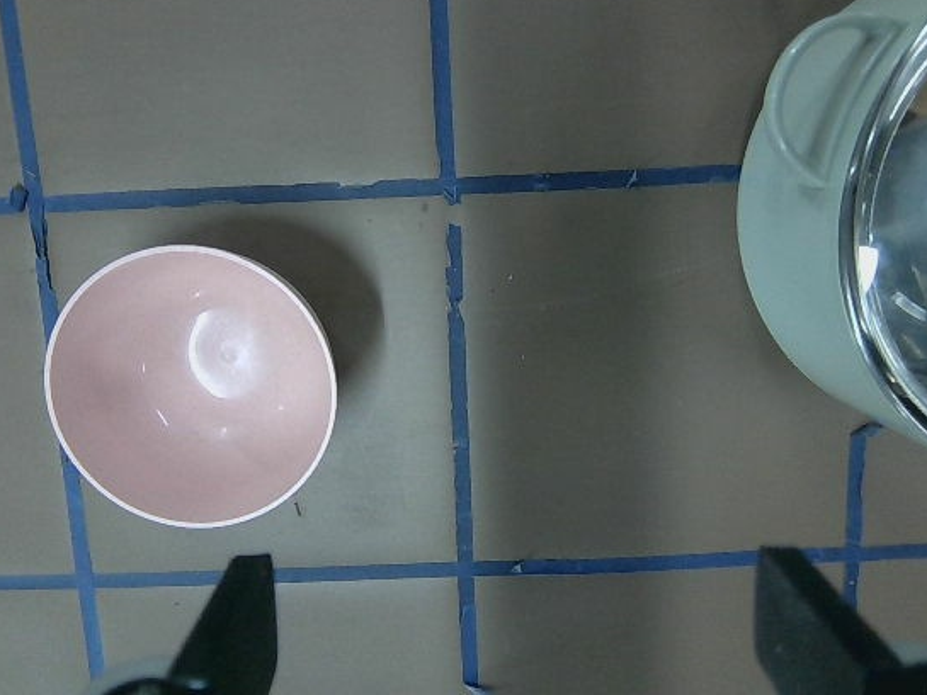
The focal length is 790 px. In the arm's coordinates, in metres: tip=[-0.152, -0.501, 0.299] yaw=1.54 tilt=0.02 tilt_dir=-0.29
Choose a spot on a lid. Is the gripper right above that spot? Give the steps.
Lid: pixel (917, 197)
Going straight down, the gripper lands at: (476, 319)
Gap right in the picture ≈ 0.225 m
Gap up in the picture ≈ 0.068 m
Picture right, in the arm's axes = (cos(yaw), sin(yaw)) = (cos(1.54), sin(1.54)) = (0.031, 1.000)
Picture up, in the arm's axes = (-sin(yaw), cos(yaw)) = (-1.000, 0.031)
Move = gap right × picture right + gap up × picture up = 0.225 × (0.031, 1.000) + 0.068 × (-1.000, 0.031) = (-0.061, 0.227) m
Target = tip + move = (-0.152, -0.501) + (-0.061, 0.227) = (-0.213, -0.274) m
Distance to move = √((-0.061)² + 0.227²) = 0.235 m
Lined up (within 0.02 m)? 0.235 ≥ 0.02, so no
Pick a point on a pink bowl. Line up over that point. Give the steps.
Pink bowl: pixel (193, 389)
Going straight down, the gripper lands at: (476, 319)
Gap right in the picture ≈ -0.165 m
Gap up in the picture ≈ -0.037 m
Picture right, in the arm's axes = (cos(yaw), sin(yaw)) = (cos(1.54), sin(1.54)) = (0.031, 1.000)
Picture up, in the arm's axes = (-sin(yaw), cos(yaw)) = (-1.000, 0.031)
Move = gap right × picture right + gap up × picture up = -0.165 × (0.031, 1.000) + (-0.037) × (-1.000, 0.031) = (0.032, -0.166) m
Target = tip + move = (-0.152, -0.501) + (0.032, -0.166) = (-0.120, -0.667) m
Distance to move = √(0.032² + (-0.166)²) = 0.169 m
Lined up already (within 0.02 m)? 0.169 ≥ 0.02, so no
